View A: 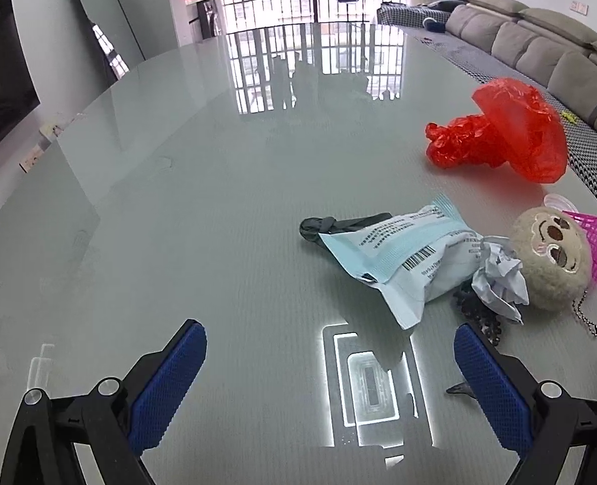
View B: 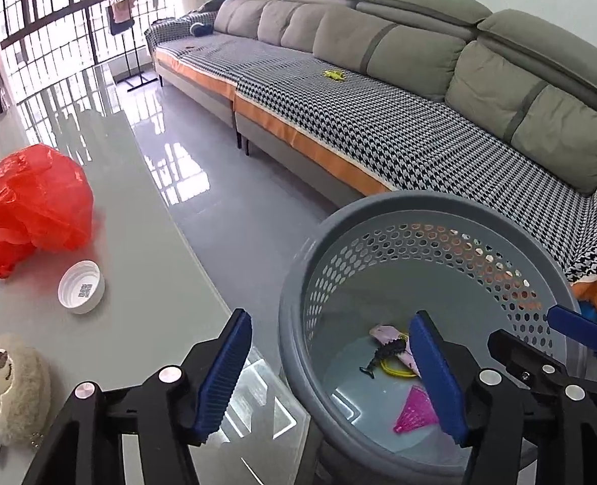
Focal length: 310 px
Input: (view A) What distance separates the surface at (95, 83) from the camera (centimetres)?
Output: Approx. 152.4 cm
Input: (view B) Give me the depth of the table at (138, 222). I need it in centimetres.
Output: Approx. 23.8 cm
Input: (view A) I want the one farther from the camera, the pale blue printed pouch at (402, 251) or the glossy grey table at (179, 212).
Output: The glossy grey table
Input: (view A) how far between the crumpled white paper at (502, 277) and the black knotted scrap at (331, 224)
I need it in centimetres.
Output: Approx. 11.6 cm
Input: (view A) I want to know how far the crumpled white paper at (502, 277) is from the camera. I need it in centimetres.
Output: Approx. 14.0 cm
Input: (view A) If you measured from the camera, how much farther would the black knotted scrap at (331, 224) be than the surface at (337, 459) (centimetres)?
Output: Approx. 8.3 cm
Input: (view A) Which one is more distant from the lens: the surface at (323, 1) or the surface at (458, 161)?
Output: The surface at (323, 1)
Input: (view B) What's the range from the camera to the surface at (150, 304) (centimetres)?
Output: Approx. 18.8 cm
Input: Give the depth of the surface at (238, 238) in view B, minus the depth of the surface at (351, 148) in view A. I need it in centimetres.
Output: 93.0 cm
